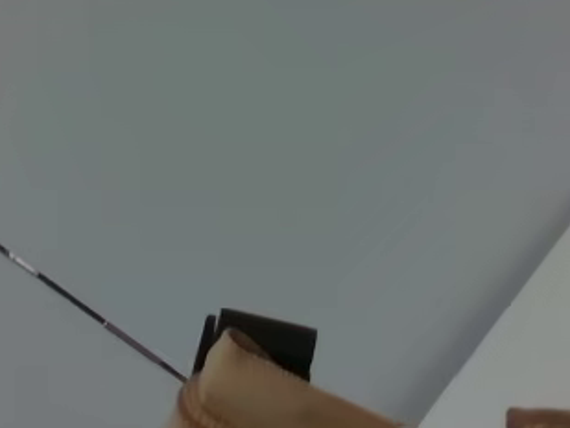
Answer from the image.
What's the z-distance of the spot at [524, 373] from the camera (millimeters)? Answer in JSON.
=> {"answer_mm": 710}
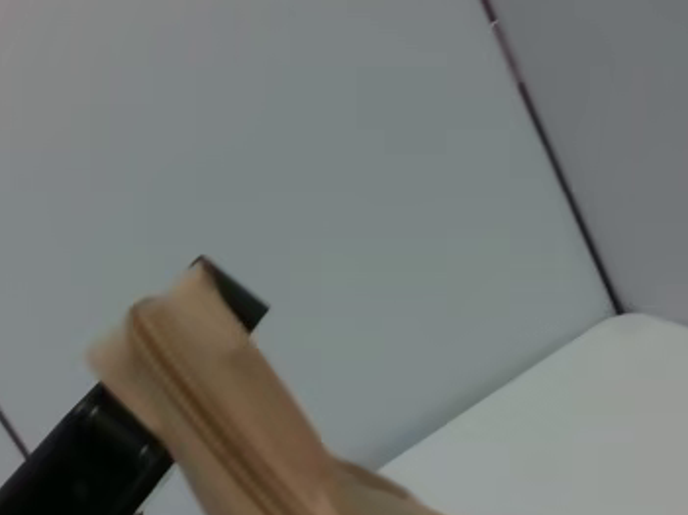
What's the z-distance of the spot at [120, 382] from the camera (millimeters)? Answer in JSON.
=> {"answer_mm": 191}
